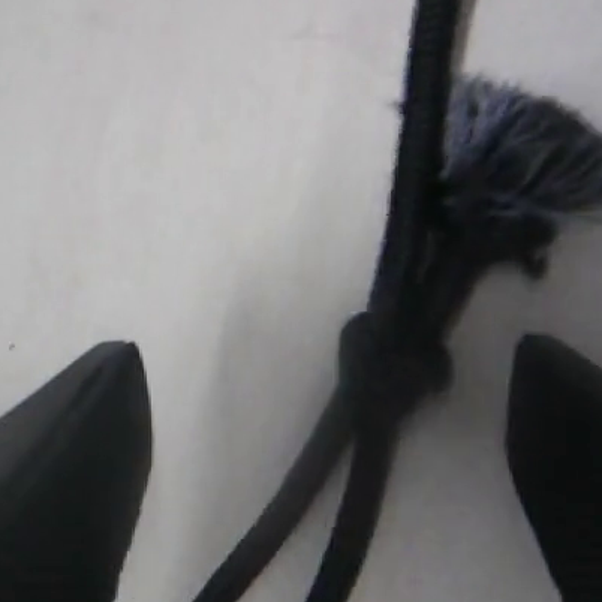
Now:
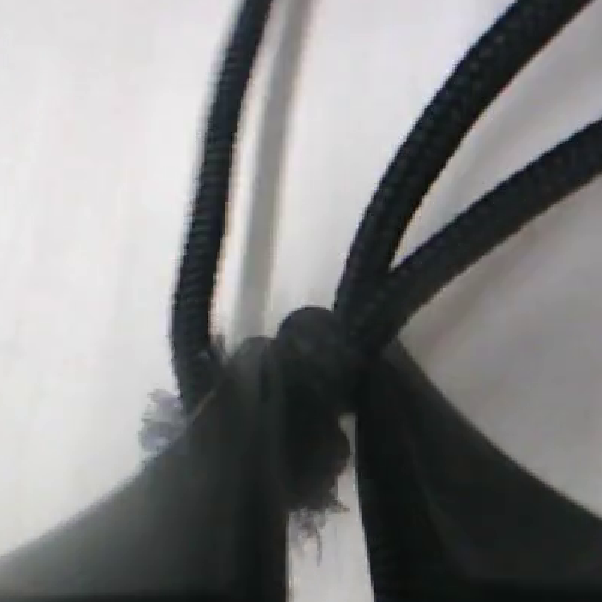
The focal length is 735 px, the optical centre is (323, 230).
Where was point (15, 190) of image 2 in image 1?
out of view
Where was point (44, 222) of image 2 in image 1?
out of view
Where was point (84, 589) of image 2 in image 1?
on the gripper
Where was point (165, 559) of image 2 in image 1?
on the gripper
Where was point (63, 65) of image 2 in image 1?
out of view
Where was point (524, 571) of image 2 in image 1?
on the gripper
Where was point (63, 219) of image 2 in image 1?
out of view
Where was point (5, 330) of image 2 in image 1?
out of view
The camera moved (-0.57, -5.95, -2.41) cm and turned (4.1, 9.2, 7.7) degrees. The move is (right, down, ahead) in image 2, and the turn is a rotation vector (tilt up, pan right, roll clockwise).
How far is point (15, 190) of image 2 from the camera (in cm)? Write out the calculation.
Match in image 1: out of view, so can't triangulate
Depth ≈ 19.2 cm
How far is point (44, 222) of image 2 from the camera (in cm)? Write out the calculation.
Match in image 1: out of view, so can't triangulate
Depth ≈ 19.1 cm
